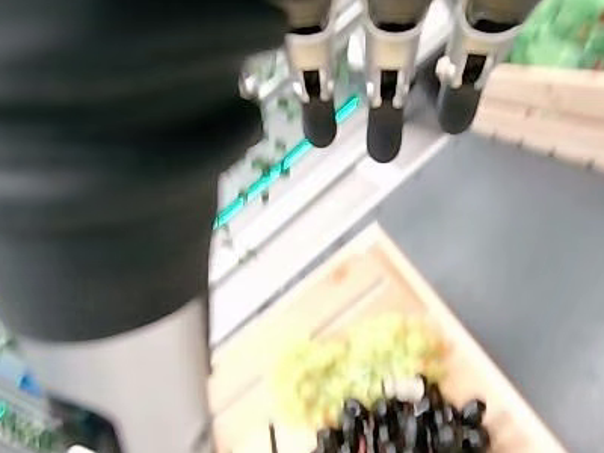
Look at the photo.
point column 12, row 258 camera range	78 millimetres
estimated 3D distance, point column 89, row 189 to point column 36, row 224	11 millimetres
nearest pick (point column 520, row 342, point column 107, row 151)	Point column 107, row 151
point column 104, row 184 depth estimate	68 millimetres
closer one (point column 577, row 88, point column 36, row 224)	Point column 36, row 224
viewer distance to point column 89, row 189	67 millimetres
